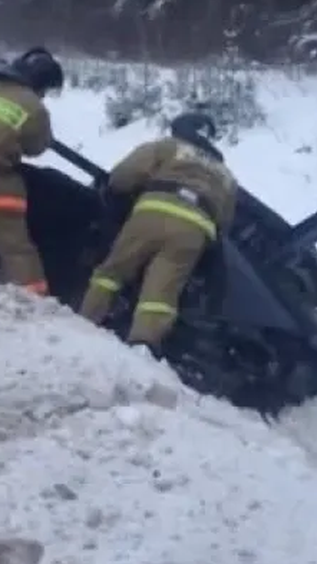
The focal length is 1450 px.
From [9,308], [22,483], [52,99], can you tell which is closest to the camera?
[22,483]

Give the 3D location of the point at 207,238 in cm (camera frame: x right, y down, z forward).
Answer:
(21, -19, 632)

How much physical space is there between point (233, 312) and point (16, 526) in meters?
2.59

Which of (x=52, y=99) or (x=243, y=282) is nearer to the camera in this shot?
(x=243, y=282)

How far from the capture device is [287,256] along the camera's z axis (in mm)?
6627

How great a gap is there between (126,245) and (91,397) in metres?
1.71

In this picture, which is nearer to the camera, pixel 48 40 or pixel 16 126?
pixel 16 126

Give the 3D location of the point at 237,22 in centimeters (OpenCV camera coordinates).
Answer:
(142, -467, 2578)

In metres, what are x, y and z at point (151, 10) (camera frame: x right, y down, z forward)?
(-0.15, -6.11, 32.28)

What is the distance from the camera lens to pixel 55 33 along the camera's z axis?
4023 centimetres

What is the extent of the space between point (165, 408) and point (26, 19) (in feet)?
132

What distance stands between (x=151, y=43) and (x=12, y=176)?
23.9 metres

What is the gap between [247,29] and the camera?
2363cm

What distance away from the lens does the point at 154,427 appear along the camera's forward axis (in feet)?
15.1

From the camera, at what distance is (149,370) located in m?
5.35

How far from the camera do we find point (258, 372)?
19.5 feet

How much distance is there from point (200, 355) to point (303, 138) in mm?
5361

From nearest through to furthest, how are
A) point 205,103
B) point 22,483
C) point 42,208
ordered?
point 22,483, point 42,208, point 205,103

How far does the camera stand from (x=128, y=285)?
21.6 ft

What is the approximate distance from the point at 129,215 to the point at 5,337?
4.31 feet

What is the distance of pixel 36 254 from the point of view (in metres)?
7.13

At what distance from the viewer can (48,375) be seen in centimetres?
504

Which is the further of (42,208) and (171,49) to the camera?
(171,49)
